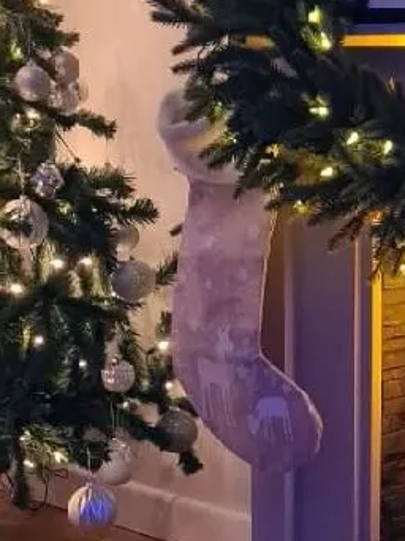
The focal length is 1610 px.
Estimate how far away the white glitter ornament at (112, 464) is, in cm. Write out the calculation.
Edge pixels: (128, 441), (108, 486)
True size ≈ 9.1 cm
Size in the image = √((128 - 108)² + (486 - 441)²) = 49 px
Depth = focal length · true size / size in the image = 1610 · 9.1 / 49 = 299.0 cm
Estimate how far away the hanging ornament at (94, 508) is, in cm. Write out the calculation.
Edge pixels: (67, 506), (115, 506)
True size ≈ 8.4 cm
Size in the image = 115 - 67 = 48 px
Depth = focal length · true size / size in the image = 1610 · 8.4 / 48 = 281.8 cm
